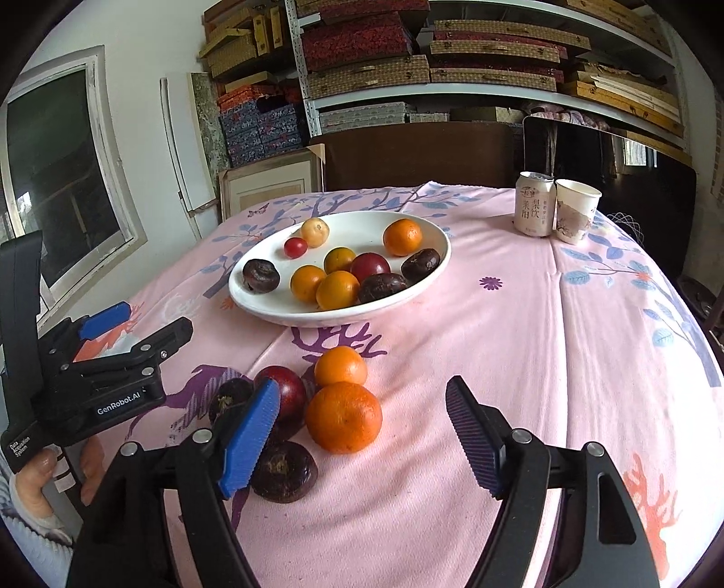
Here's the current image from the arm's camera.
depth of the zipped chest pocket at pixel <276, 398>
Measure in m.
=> Not in this picture.
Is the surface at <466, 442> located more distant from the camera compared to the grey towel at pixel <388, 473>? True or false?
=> No grey towel in this image.
What depth would a depth sensor at the camera report for the big orange at pixel <343, 416>? Measure in m.
=> 0.146
